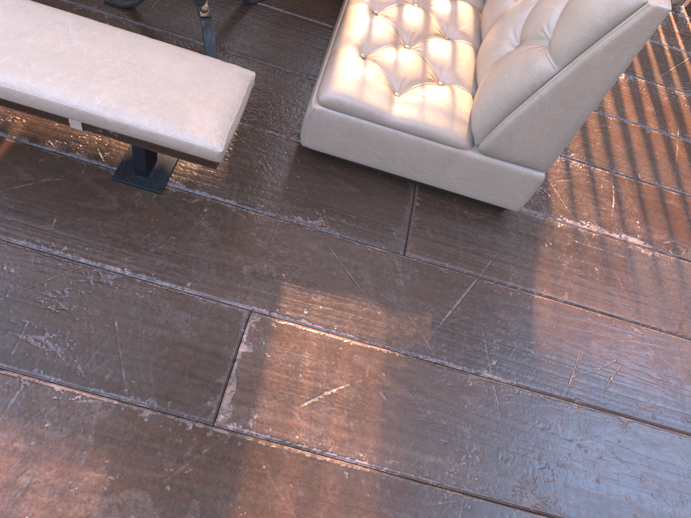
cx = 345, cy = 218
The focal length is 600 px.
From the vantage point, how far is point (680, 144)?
2480mm

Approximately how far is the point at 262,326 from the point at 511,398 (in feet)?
2.36

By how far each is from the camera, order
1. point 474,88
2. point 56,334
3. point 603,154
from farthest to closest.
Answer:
point 603,154 → point 474,88 → point 56,334

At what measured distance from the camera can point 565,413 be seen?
5.51 ft

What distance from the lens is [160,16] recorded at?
2.22 m

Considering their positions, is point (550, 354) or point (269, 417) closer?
point (269, 417)

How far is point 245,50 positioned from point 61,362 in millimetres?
1275

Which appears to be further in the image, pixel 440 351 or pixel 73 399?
pixel 440 351

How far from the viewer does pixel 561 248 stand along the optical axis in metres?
2.02

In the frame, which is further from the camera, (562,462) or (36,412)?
(562,462)

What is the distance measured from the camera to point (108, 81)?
4.80ft

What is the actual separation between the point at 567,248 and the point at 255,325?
3.59ft

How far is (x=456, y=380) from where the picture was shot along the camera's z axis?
5.46ft

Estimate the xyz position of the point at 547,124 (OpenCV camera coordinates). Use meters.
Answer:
(0.57, -0.27, 1.68)

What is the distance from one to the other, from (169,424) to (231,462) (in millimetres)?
173

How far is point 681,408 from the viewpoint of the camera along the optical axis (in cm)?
177

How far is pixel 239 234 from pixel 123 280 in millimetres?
349

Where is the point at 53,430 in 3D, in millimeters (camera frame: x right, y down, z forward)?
(-670, 487, 1370)

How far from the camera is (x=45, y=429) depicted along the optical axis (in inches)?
53.9

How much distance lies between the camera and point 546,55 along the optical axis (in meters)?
1.56

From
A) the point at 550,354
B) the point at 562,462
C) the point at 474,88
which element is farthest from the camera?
the point at 474,88

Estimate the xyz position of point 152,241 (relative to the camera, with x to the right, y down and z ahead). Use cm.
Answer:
(-55, 6, 169)

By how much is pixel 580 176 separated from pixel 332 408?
1.32m
